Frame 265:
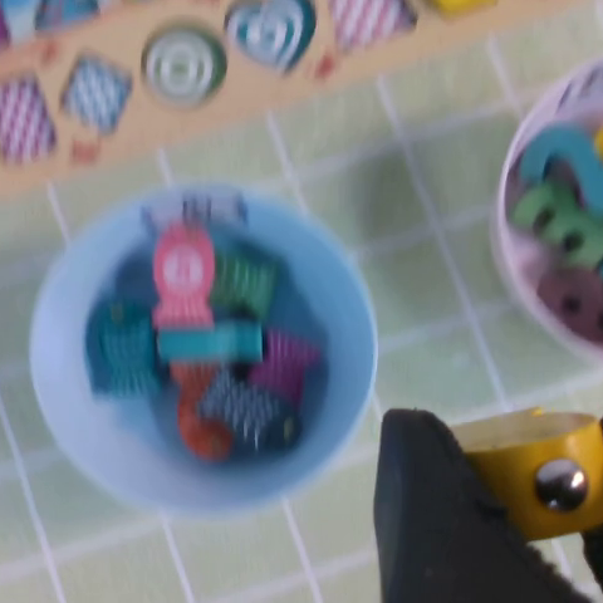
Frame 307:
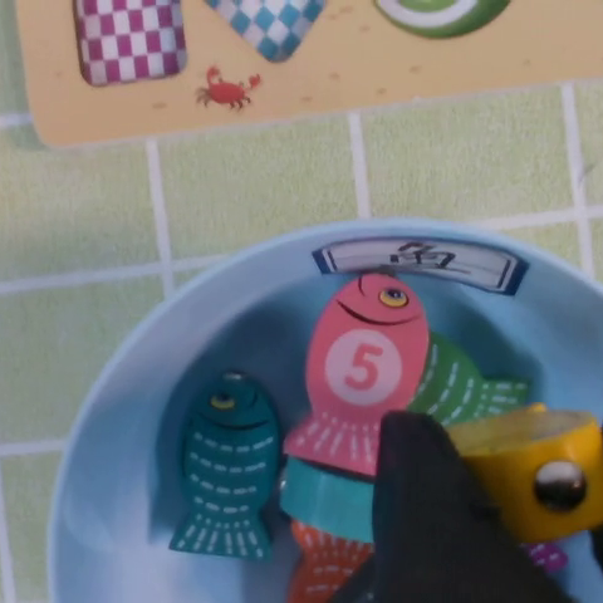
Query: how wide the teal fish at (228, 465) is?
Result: 2.1 centimeters.
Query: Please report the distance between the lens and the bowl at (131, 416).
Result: 15.5 centimeters.
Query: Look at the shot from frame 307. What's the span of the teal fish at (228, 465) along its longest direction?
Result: 4.0 centimeters.
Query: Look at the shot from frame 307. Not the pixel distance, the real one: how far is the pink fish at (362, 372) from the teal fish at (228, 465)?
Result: 3.7 centimeters.
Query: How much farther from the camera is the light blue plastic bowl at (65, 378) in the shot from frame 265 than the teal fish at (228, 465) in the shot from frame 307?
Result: 11.4 centimeters.
